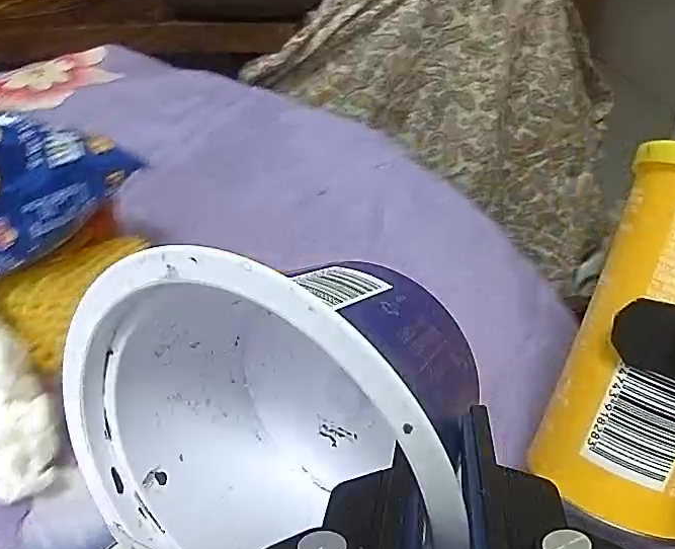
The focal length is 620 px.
<question>Which of the two, the spot at pixel (62, 327) or the spot at pixel (260, 511), is further from the camera?</question>
<answer>The spot at pixel (62, 327)</answer>
<question>For the spot at pixel (599, 120) and the spot at pixel (267, 128), whose distance to the camera is larger?</question>
<answer>The spot at pixel (599, 120)</answer>
<question>what depth is the spot at pixel (69, 445) at
(in metres) No need to be exact.</question>
<answer>0.22 metres</answer>
<question>how far away is the spot at pixel (267, 128) from the spot at pixel (596, 490)
(in metres) No need to be exact.</question>
<answer>0.33 metres</answer>
<question>Does the spot at pixel (148, 311) or the spot at pixel (596, 490) sit farther from the camera?</question>
<answer>The spot at pixel (596, 490)</answer>
<question>What's the length of the vector from the spot at pixel (62, 327) to the spot at pixel (148, 311) (metres)? No need to be exact.</question>
<answer>0.14 metres</answer>
